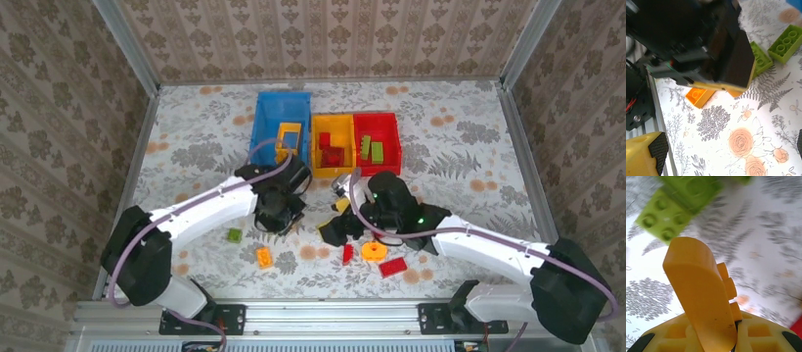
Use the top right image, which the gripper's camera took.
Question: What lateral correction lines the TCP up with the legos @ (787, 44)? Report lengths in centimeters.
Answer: The arm's lateral step to align the jaws with the legos @ (787, 44) is 9.2 centimeters right.

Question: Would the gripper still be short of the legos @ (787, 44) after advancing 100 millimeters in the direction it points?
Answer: Yep.

